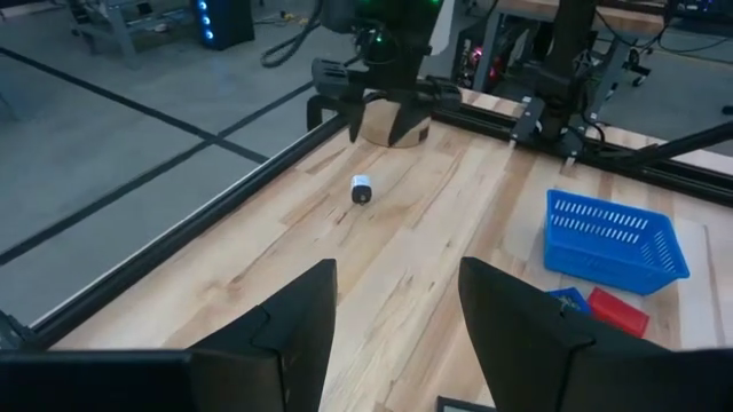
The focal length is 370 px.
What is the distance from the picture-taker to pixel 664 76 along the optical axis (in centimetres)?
336.4

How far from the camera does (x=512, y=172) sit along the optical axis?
2.165 feet

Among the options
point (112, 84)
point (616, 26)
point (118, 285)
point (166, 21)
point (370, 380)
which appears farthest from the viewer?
point (166, 21)

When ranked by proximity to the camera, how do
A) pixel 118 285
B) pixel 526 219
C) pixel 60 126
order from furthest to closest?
pixel 60 126 > pixel 526 219 > pixel 118 285

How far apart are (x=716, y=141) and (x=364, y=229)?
55.5 centimetres

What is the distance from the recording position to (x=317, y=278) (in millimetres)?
89

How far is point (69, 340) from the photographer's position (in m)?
0.394

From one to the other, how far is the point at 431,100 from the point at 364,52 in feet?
0.353

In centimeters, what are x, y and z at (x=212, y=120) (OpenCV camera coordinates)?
(-108.6, -62.1, 257.5)

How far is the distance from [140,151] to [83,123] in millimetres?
623

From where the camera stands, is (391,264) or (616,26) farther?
(616,26)

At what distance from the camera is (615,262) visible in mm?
439

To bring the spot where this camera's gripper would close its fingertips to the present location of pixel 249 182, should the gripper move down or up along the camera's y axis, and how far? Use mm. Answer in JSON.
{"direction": "up", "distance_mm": 63}

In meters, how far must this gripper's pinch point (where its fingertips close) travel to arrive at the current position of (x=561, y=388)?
0.055

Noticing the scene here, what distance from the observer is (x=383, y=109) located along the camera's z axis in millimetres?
755

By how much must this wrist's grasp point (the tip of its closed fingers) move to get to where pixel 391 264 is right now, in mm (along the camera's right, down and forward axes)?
(20, 53, 380)

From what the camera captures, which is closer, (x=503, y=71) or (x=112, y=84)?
(x=503, y=71)

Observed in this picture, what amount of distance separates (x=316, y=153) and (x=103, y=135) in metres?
2.378

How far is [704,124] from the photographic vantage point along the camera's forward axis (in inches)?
105.70

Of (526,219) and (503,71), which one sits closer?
(526,219)

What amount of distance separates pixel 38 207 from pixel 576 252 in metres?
2.363

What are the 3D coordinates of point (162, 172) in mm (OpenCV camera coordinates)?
(-1175, -214, 2101)

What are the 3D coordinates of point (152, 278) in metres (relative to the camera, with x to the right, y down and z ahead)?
(-0.268, 0.086, 0.458)

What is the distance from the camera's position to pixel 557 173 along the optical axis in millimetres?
661

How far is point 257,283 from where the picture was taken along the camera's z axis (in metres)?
0.460

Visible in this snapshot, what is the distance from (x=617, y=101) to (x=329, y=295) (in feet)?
11.755

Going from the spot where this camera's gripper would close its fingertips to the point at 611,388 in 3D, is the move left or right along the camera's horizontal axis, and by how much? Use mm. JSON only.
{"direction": "right", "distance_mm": 23}
